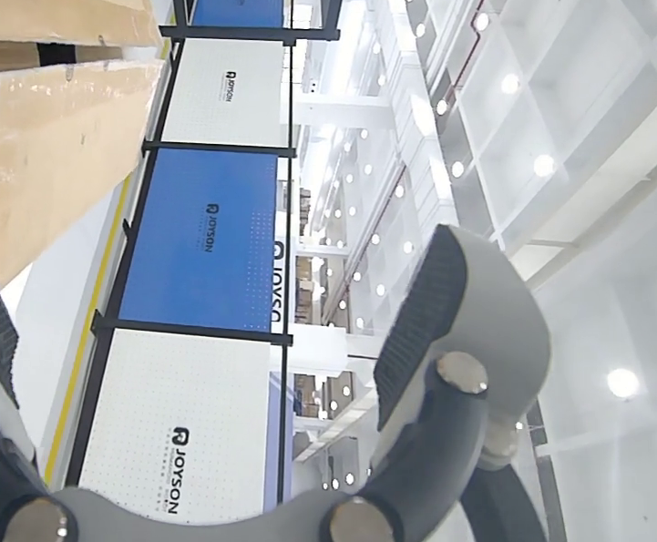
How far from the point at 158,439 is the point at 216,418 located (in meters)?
0.32

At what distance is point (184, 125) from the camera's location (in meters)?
3.07

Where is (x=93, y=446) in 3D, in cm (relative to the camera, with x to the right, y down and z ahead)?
(-121.9, 94.6, 215.9)

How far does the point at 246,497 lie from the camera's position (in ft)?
7.30

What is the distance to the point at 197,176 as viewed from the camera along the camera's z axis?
116.18 inches

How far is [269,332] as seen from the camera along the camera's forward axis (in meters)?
2.62

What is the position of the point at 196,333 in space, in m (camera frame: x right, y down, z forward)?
(-0.795, 0.413, 2.531)

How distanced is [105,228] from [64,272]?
21.10 inches

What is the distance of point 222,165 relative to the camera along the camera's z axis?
302.2 centimetres

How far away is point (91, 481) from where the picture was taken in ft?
6.84

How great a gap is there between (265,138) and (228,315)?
1355 mm

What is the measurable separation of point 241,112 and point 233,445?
2.26m

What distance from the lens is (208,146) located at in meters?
3.05

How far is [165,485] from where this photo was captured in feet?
7.08

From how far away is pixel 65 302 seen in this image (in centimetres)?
198.7

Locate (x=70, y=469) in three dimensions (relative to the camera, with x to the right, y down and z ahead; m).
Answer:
(-1.304, 1.041, 2.092)

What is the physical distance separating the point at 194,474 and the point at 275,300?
1.01 metres

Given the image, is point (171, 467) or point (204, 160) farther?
point (204, 160)

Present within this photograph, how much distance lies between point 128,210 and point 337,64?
13.480ft
